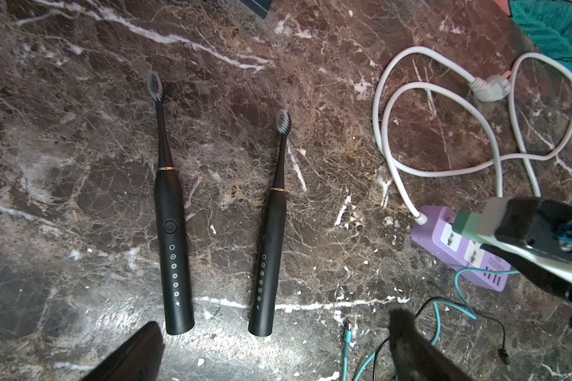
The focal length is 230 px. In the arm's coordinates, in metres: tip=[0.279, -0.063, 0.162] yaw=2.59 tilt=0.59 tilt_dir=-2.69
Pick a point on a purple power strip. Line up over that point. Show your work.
Purple power strip: pixel (457, 251)
Where the gripper would land: (224, 258)
Error right in the image ≈ 0.288 m
Error up in the image ≈ -0.006 m, after correcting for the viewing angle (in raw pixels, the point is above the landing spot)
Image right, in the arm's axes = (cos(yaw), sin(yaw)) = (cos(2.59), sin(2.59)) = (-0.852, 0.524)
Image up, in the arm's axes = (-sin(yaw), cos(yaw)) = (-0.524, -0.852)
Move = error right * image right + error up * image up = 0.288 * (-0.852, 0.524) + (-0.006) * (-0.524, -0.852) = (-0.242, 0.156) m
Goal = tip + move = (0.279, -0.063) + (-0.242, 0.156) = (0.037, 0.093) m
Distance to move = sqrt((-0.242)^2 + 0.156^2) = 0.288 m
Lined up before moving (within 0.02 m)? 0.288 >= 0.02, so no
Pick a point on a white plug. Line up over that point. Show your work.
White plug: pixel (491, 90)
Where the gripper would land: (224, 258)
Error right in the image ≈ 0.376 m
Error up in the image ≈ 0.206 m
Image right, in the arm's axes = (cos(yaw), sin(yaw)) = (cos(2.59), sin(2.59)) = (-0.852, 0.524)
Image up, in the arm's axes = (-sin(yaw), cos(yaw)) = (-0.524, -0.852)
Move = error right * image right + error up * image up = 0.376 * (-0.852, 0.524) + 0.206 * (-0.524, -0.852) = (-0.428, 0.022) m
Goal = tip + move = (0.279, -0.063) + (-0.428, 0.022) = (-0.149, -0.041) m
Distance to move = sqrt((-0.428)^2 + 0.022^2) = 0.429 m
Lined up before moving (within 0.02 m)? 0.429 >= 0.02, so no
